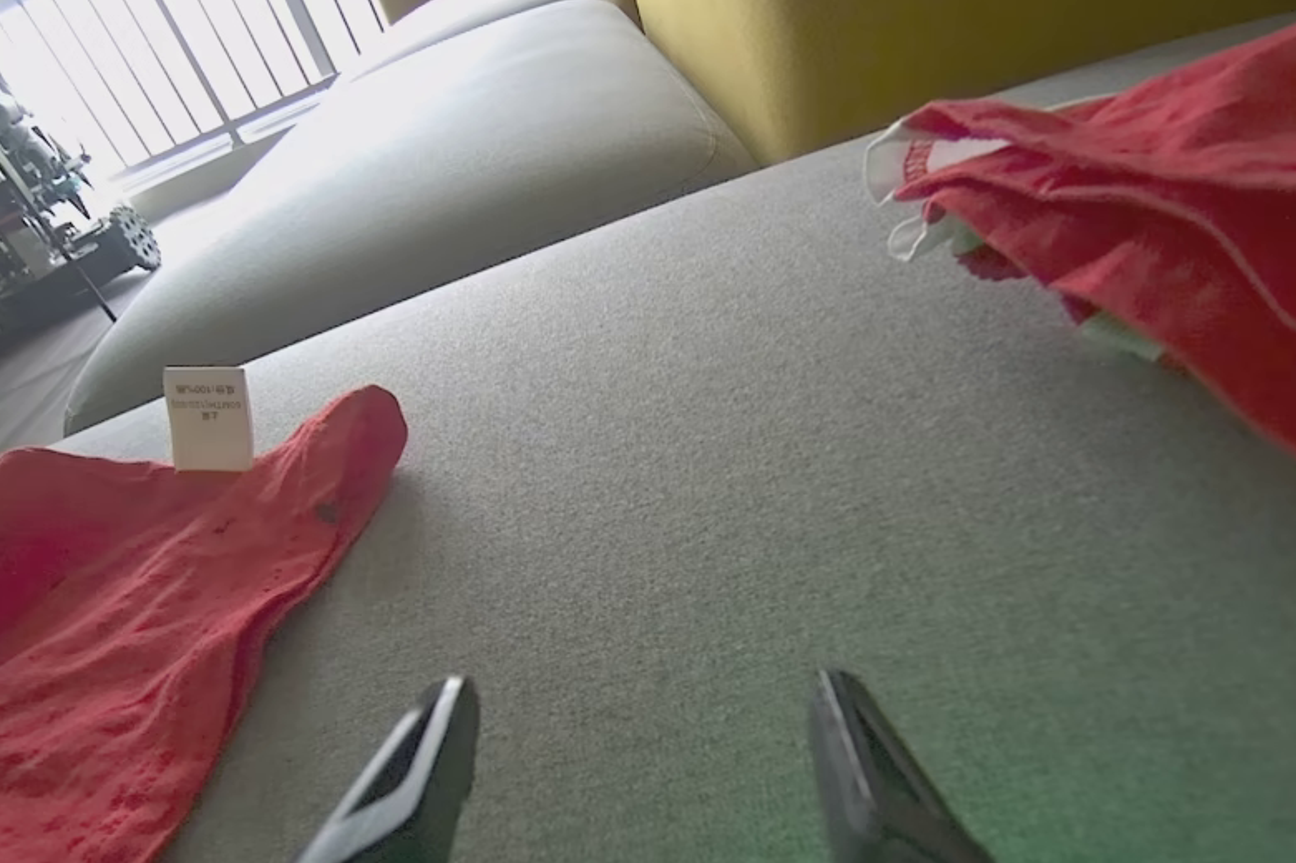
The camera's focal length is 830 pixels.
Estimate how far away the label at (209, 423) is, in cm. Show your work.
Actual size: about 3.0 cm
Edges: (209, 367), (209, 468)
Size in pixels = 468 - 367 = 101 px
Distance = focal length * actual size / size in pixels = 830 * 3.0 / 101 = 24.7 cm
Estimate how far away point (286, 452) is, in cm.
23.9
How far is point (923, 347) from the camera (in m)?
0.20
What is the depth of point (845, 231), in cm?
26.2
